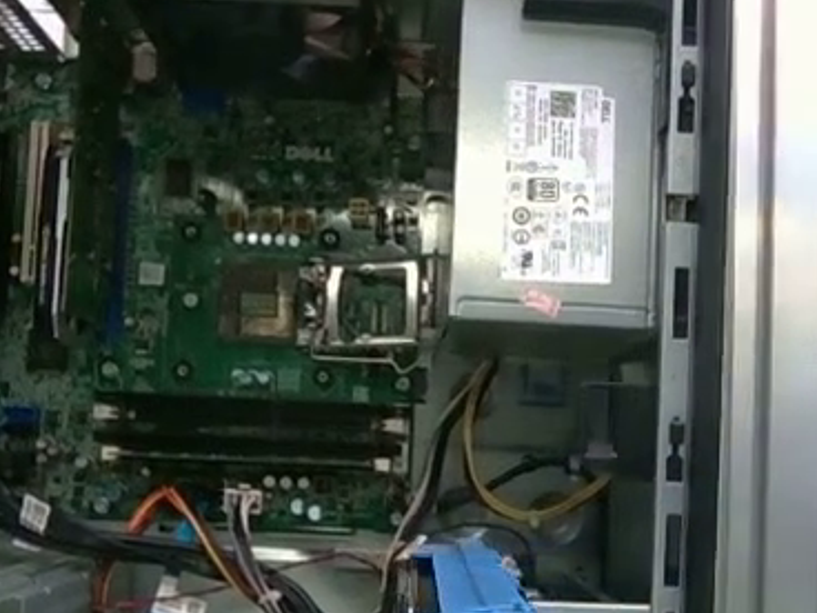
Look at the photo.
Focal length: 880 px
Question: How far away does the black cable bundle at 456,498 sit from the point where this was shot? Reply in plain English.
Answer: In camera coordinates, the black cable bundle at 456,498 has a depth of 0.480 m.

